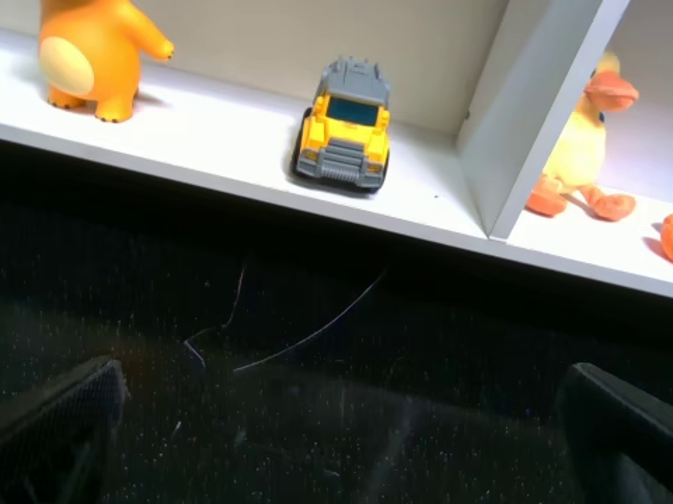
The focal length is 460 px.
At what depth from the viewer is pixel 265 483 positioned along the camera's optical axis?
0.229 metres

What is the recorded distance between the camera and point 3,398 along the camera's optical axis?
9.10 inches

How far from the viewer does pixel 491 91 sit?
37.7 centimetres

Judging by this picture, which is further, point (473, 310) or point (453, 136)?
point (453, 136)

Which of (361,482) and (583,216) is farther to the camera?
(583,216)

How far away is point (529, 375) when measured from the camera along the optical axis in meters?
0.339

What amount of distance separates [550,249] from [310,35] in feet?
0.938

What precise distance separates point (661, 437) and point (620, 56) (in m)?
0.414

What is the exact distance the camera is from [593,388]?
0.090 metres

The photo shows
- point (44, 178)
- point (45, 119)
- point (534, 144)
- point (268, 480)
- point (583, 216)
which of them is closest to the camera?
point (268, 480)

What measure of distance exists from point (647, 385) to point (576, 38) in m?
0.267

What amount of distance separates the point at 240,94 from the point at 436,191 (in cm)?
21.3

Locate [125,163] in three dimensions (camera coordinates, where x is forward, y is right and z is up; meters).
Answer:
(0.294, -0.140, 0.059)

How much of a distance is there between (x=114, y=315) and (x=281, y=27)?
0.984 feet

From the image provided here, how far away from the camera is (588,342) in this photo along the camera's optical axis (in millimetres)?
390

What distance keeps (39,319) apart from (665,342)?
19.76 inches

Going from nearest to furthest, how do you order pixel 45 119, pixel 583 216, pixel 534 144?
pixel 534 144, pixel 45 119, pixel 583 216

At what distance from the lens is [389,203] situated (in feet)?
1.034

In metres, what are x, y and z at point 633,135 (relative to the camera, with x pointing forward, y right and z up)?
(0.421, 0.267, 0.106)

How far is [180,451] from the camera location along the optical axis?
0.231m

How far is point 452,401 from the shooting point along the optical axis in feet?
0.992

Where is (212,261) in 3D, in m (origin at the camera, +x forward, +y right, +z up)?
(0.368, -0.102, -0.007)

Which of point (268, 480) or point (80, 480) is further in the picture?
point (268, 480)
